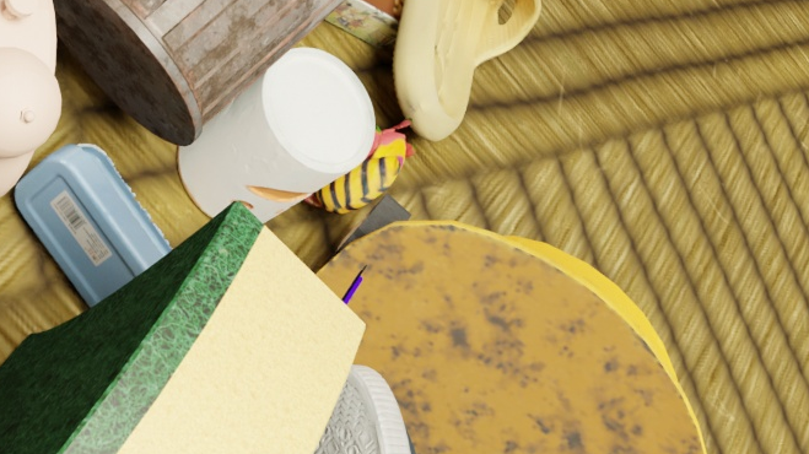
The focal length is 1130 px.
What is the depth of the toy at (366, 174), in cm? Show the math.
Opposite edges: (316, 207), (409, 121)
True size ≈ 8.3 cm
Size in pixels = √((409 − 316)² + (207 − 121)²) = 127 px
Distance from the camera = focal length × true size / size in pixels = 1130 × 8.3 / 127 = 73.9 cm
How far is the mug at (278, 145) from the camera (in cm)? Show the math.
Opposite edges: (198, 207), (360, 80)
True size ≈ 12.7 cm
Size in pixels = √((360 − 198)² + (207 − 80)²) = 206 px
Distance from the camera = focal length × true size / size in pixels = 1130 × 12.7 / 206 = 69.7 cm
